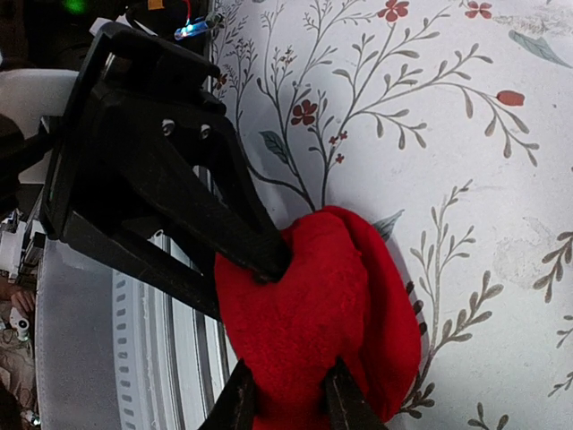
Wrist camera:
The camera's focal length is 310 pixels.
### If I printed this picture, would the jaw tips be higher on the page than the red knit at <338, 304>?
no

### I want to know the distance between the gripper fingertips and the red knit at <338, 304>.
3.3cm

